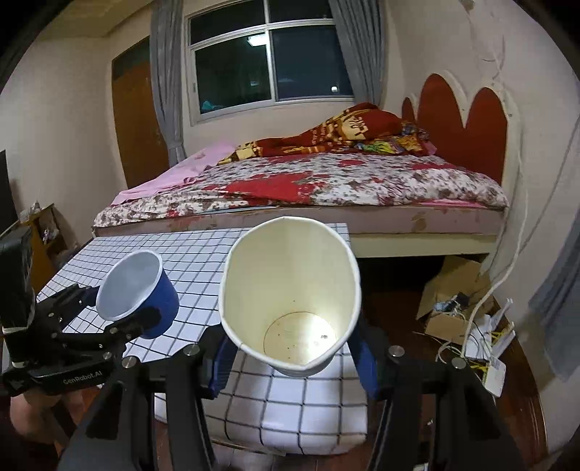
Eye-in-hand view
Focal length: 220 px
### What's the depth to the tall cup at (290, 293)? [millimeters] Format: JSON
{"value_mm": 133}

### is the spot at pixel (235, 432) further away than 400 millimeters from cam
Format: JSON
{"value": false}

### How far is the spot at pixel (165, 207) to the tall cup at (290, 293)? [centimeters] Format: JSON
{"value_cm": 80.1}

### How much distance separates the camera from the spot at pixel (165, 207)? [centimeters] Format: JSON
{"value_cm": 74.2}

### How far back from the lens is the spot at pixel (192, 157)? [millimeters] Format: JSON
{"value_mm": 1614}

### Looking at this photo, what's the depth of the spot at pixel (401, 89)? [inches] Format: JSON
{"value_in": 57.2}

